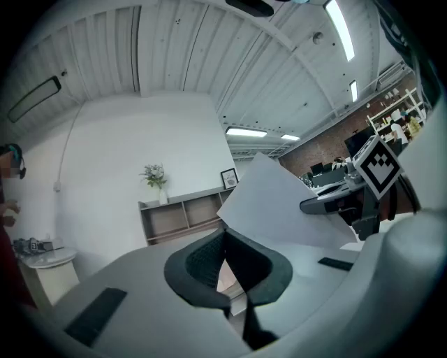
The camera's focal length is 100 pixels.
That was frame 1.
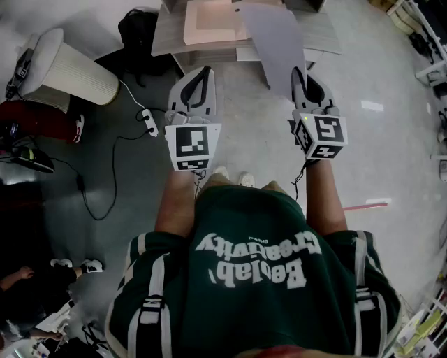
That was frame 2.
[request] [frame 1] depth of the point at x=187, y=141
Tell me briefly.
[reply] Approximately 1.12m.
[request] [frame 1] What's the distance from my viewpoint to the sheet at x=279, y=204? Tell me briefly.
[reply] Maybe 0.22m.
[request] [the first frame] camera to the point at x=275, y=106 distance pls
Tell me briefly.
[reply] Maybe 2.43m.
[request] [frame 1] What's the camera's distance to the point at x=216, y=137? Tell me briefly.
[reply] I'd estimate 1.32m.
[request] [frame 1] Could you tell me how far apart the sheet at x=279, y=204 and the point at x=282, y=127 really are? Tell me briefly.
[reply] Best guess: 4.32m.
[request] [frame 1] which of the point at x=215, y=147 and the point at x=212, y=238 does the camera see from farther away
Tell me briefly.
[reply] Farther: the point at x=215, y=147
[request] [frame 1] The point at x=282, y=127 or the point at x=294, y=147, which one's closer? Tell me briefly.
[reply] It looks like the point at x=282, y=127 is nearer.
